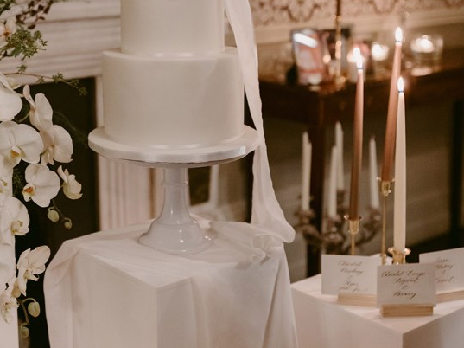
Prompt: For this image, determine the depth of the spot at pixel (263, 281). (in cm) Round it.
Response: It's roughly 192 centimetres from the lens.

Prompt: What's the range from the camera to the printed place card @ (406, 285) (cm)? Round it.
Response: Close to 197 centimetres.

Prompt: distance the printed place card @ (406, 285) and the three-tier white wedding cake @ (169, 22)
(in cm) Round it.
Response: Around 59 centimetres.

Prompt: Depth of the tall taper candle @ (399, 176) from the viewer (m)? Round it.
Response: Looks like 1.99 metres.

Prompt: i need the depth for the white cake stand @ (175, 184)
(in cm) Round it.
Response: Looks like 198 centimetres.

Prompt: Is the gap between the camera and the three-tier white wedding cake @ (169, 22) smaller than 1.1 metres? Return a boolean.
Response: false

